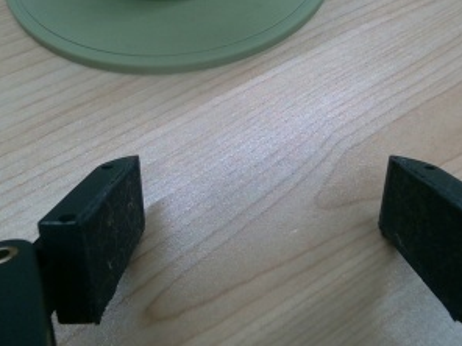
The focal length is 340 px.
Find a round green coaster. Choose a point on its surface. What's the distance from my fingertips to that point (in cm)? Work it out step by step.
Where the fingertips would meet: at (258, 178), depth ≈ 11.2 cm
Round green coaster: at (124, 24), depth ≈ 14.1 cm
Forward = object depth - fingertip depth = 14.1 - 11.2 = 2.9 cm
Right of the fingertips ≈ -5.4 cm
Down from the fingertips ≈ -6.3 cm
Distance = sqrt(forward^2 + right^2 + down^2) = sqrt(2.9^2 + (-5.4)^2 + (-6.3)^2) = 8.8 cm
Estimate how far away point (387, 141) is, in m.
0.117
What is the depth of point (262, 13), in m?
0.144
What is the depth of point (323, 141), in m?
0.117
